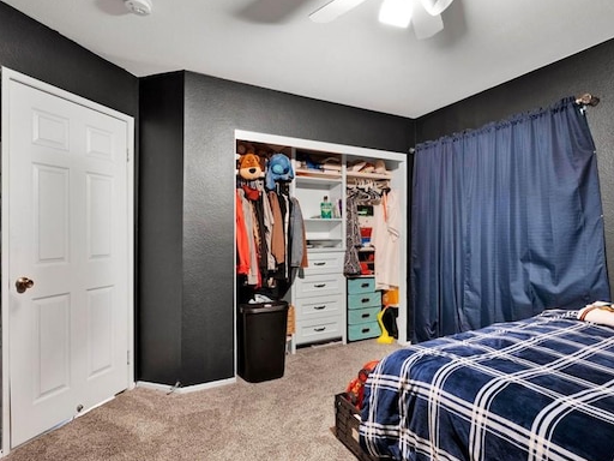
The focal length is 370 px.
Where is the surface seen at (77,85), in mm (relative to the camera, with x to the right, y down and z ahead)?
(-1469, -929, 2460)

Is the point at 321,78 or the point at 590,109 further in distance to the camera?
the point at 321,78

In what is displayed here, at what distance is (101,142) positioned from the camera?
8.60ft

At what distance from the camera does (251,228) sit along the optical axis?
3183mm

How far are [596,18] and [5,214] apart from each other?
343 cm

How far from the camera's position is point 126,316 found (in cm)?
283

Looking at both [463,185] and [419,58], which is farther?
[463,185]

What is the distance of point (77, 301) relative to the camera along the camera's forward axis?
97.3 inches

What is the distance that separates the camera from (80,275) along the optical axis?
8.16 feet

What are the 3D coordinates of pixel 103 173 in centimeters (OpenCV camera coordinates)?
(-140, -39, 264)

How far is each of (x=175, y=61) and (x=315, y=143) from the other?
128cm

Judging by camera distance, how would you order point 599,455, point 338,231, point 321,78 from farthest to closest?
1. point 338,231
2. point 321,78
3. point 599,455

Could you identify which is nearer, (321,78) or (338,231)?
(321,78)

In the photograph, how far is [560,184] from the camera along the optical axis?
244 cm

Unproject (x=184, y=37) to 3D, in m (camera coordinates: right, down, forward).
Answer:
(-0.75, -1.19, 2.33)

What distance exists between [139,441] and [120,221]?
1.46 m

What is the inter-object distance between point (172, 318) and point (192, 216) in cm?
77

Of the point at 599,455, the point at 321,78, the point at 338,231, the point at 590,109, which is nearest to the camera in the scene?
the point at 599,455

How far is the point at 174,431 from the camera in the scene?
87.1 inches

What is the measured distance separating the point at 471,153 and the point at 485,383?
2.36 m

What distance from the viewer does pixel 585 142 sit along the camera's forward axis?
2330 millimetres

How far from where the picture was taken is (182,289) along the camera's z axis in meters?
2.77

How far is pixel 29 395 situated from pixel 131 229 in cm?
118
